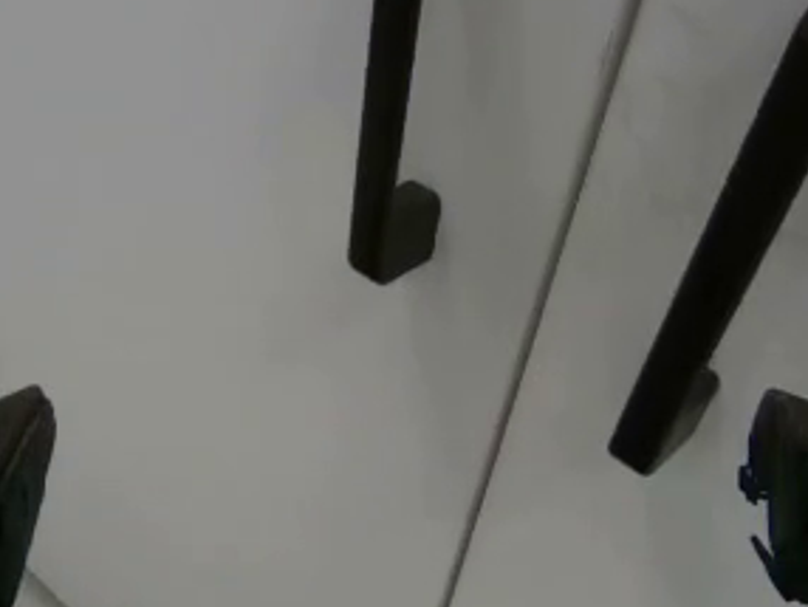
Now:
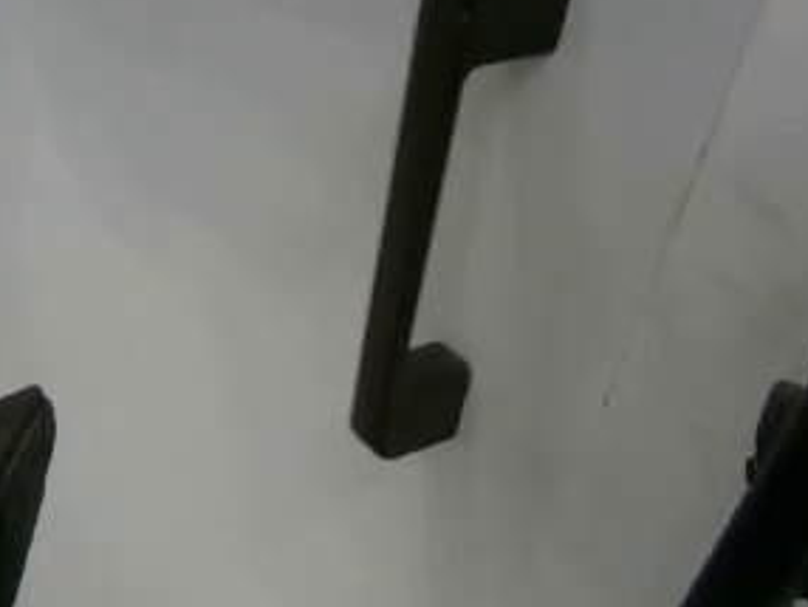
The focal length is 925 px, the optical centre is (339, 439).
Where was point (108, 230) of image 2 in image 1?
[65, 122]
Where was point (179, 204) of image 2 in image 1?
[146, 88]
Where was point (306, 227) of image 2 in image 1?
[286, 93]
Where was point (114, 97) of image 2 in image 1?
out of view
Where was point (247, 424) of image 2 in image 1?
[239, 280]
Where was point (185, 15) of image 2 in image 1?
out of view
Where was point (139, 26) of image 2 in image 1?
out of view
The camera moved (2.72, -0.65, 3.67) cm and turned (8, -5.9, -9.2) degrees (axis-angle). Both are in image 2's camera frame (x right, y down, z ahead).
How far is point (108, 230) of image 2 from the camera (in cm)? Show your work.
Match in image 1: (65, 122)
Lens distortion: small
Without the rotation = (65, 122) rotated by (-8, 5.9, 9.2) degrees = (215, 236)
Shift in x = 215 - 108 = 107 px
Pixels from centre = 215 - 339 = -124 px
Depth = (focal length * move right - pixels from centre * move ahead) / shift = (925 * 2.72 - (-124) * 3.67) / 107 = (2516 - (-455.08)) / 107 = 2971.08 / 107 = 27.8 cm
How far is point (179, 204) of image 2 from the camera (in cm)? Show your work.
Match in image 1: (146, 88)
Lens distortion: small
Without the rotation = (146, 88) rotated by (-8, 5.9, 9.2) degrees = (294, 215)
Shift in x = 294 - 179 = 115 px
Pixels from centre = 294 - 339 = -45 px
Depth = (focal length * move right - pixels from centre * move ahead) / shift = (925 * 2.72 - (-45) * 3.67) / 115 = (2516 - (-165.15)) / 115 = 2681.15 / 115 = 23.3 cm
